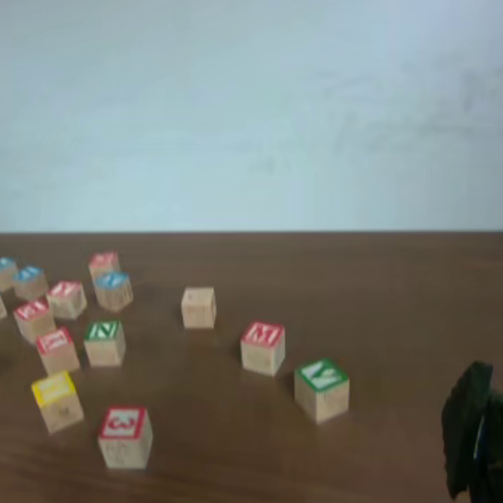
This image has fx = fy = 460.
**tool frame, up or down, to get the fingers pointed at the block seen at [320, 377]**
down

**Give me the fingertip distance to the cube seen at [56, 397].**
29.5 cm

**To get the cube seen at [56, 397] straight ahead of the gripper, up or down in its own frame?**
down

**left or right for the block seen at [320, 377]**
right

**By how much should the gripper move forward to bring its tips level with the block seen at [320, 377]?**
19.8 cm

